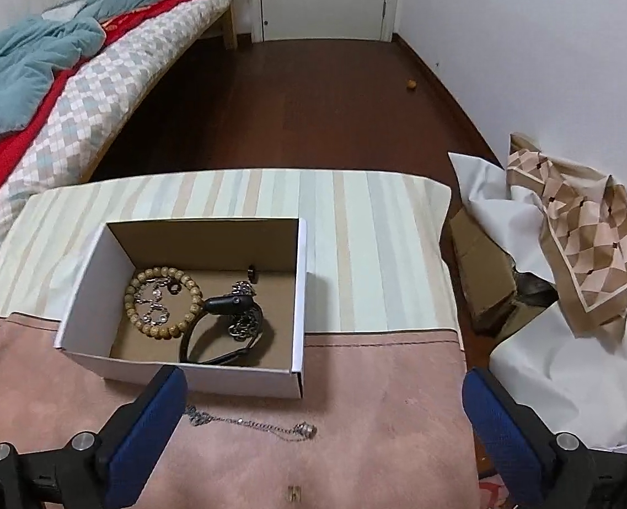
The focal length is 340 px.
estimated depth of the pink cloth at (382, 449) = 20.7 centimetres.
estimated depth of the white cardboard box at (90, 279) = 22.2 centimetres.
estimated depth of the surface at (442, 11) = 115.7 centimetres.
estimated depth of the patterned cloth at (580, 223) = 50.8 centimetres.
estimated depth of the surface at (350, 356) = 25.1 centimetres.
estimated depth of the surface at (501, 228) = 60.9 centimetres.
